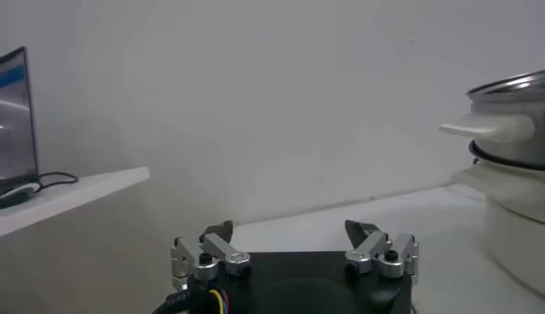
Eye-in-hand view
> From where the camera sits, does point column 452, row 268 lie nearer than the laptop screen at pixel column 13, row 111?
Yes
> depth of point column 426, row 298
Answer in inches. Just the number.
12.9
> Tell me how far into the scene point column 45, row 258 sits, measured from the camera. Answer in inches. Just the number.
30.3
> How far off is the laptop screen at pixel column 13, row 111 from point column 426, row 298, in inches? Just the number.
28.9
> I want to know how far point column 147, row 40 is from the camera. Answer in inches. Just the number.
24.3
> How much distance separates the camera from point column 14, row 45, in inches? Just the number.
25.4
